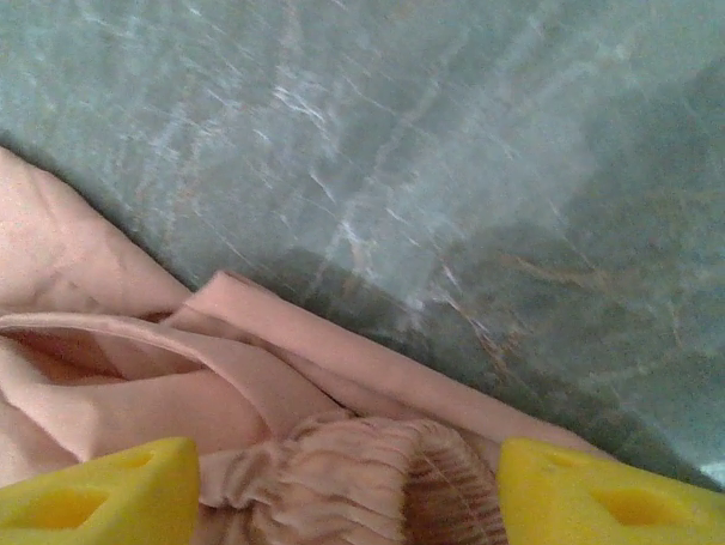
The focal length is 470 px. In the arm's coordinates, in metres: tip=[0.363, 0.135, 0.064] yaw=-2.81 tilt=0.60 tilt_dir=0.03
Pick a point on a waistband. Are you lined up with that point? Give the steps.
Waistband: pixel (366, 473)
Where the gripper would land if it went straight down: (392, 416)
Gap right in the image ≈ 0.000 m
Gap up in the image ≈ -0.009 m
Image right, in the arm's axes = (cos(yaw), sin(yaw)) = (cos(-2.81), sin(-2.81)) = (-0.946, -0.326)
Image up, in the arm's axes = (-sin(yaw), cos(yaw)) = (0.326, -0.946)
Move = gap right × image right + gap up × image up = 0.000 × (-0.946, -0.326) + (-0.009) × (0.326, -0.946) = (-0.003, 0.009) m
Goal = tip + move = (0.363, 0.135) + (-0.003, 0.009) = (0.360, 0.144) m
Length of the move = √((-0.003)² + 0.009²) = 0.009 m
Lined up (within 0.02 m)? 0.009 < 0.02, so yes
